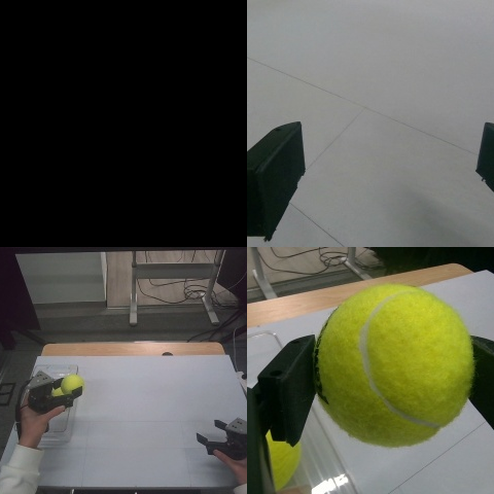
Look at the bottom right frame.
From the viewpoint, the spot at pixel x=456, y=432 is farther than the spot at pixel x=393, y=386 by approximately 18 centimetres.
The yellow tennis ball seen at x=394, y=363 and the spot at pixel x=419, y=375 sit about 1 centimetre from each other.
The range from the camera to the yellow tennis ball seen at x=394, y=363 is 8 centimetres.
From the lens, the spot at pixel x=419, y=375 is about 8 centimetres away.
